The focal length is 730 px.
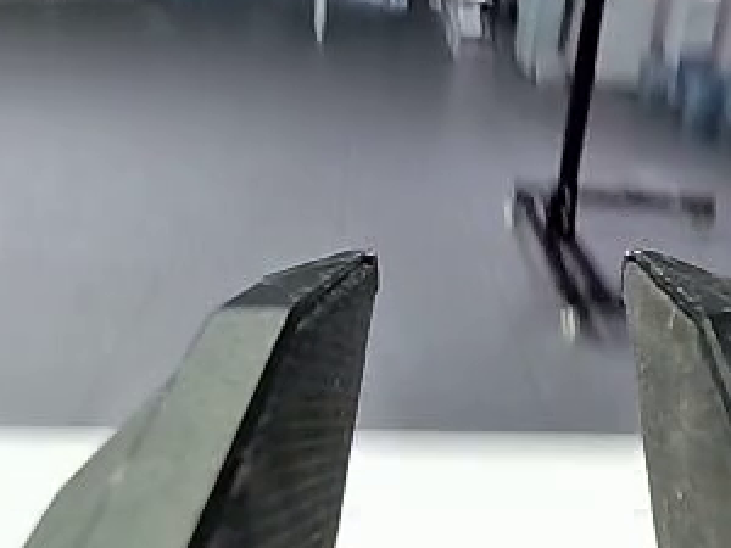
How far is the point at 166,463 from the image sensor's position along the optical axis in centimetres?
6.5

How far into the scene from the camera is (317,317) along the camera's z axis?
0.256 feet

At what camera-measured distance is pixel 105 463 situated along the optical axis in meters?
0.067

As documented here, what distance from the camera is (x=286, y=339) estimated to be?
7.3 cm

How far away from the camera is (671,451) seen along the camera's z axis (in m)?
0.076

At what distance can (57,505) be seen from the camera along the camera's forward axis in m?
0.066

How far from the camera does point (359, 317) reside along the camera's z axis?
0.299 feet

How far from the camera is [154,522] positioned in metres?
0.062
